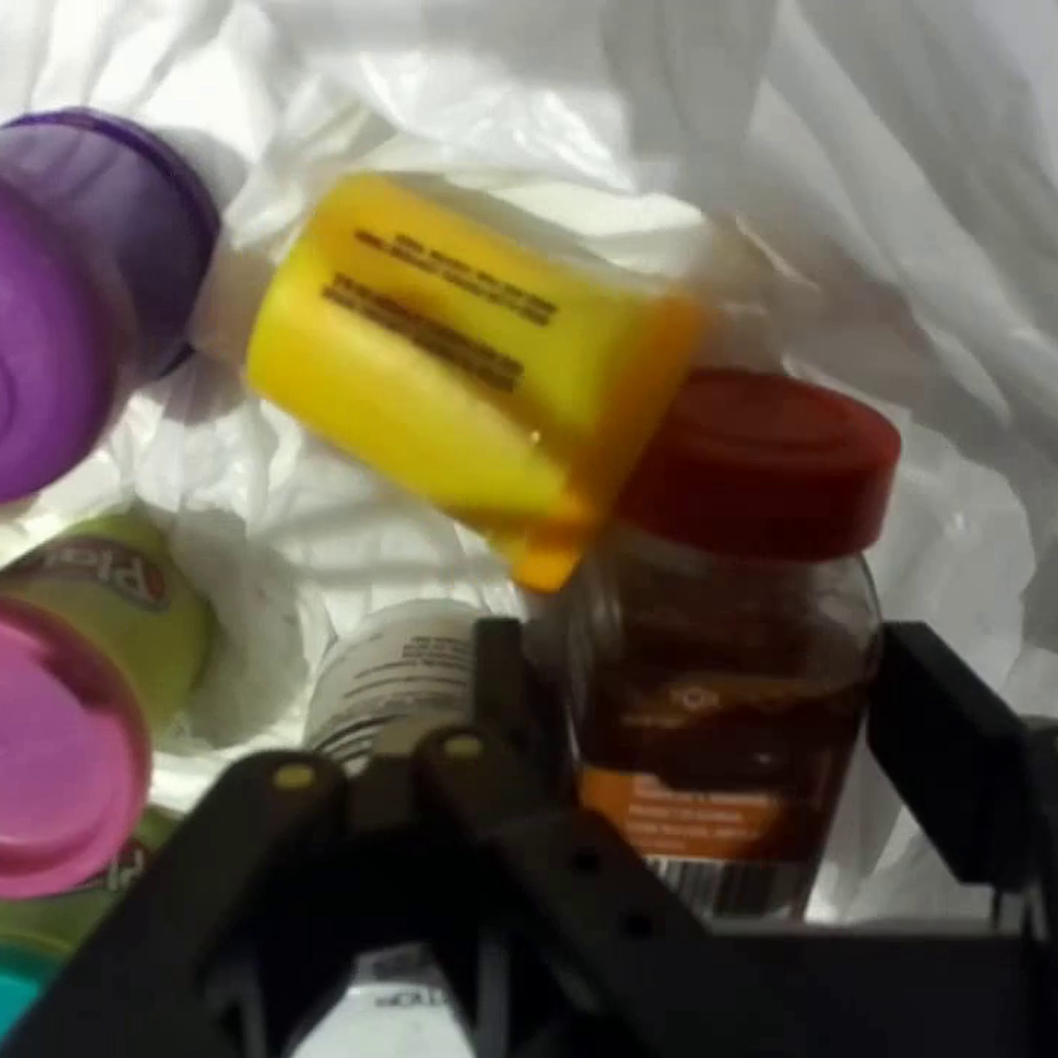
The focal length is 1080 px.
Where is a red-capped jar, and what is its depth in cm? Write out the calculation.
Location: (726, 607)
Edges: (570, 600), (869, 677)
Apparent size = √((869 - 570)² + (677 - 600)²) = 309 px
Physical size ≈ 4.4 cm
Depth = focal length × physical size / apparent size = 1080 × 4.4 / 309 = 15.4 cm
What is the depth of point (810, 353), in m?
0.173
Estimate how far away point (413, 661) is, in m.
0.176
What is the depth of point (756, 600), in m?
0.151
